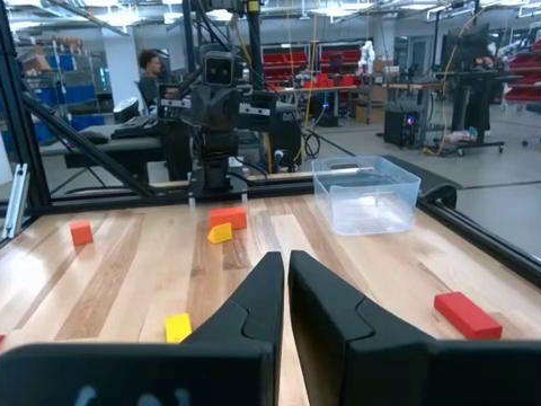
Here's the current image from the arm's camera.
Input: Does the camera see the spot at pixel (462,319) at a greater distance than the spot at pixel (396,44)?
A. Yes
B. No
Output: B
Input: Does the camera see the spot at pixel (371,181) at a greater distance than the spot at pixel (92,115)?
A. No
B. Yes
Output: A
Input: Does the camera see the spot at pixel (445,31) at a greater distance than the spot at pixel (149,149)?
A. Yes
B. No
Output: A
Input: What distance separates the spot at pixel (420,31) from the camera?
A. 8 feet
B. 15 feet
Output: B
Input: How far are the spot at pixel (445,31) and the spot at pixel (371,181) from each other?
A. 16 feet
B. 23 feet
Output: A
